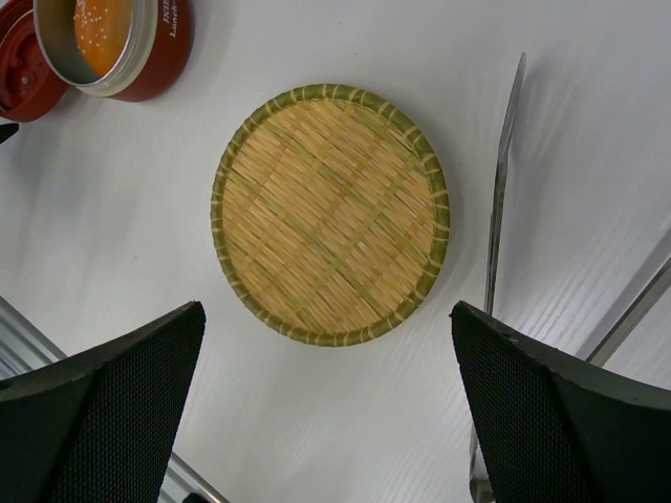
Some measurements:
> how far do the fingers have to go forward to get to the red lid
Around 274 millimetres.
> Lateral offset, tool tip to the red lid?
Left by 272 millimetres.
